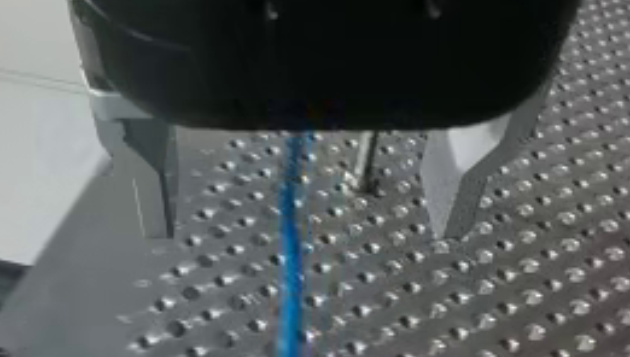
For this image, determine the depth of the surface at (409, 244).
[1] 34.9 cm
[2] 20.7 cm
[1]
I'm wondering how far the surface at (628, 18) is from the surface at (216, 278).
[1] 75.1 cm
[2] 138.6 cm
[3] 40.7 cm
[3]
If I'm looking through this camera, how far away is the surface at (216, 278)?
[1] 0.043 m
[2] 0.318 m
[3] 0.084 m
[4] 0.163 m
[2]
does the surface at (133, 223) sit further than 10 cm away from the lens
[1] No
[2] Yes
[2]
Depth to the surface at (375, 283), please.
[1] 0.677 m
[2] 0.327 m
[2]
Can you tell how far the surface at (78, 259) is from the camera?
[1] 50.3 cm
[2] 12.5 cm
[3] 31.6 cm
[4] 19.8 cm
[3]
